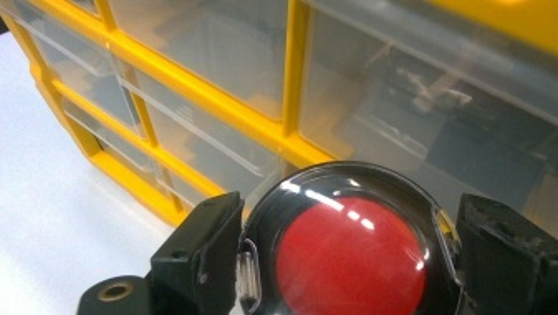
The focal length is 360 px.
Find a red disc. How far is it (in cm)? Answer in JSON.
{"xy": [350, 257], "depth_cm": 7.9}
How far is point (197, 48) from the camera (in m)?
0.17
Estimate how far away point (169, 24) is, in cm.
16.6
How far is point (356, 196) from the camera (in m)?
0.09
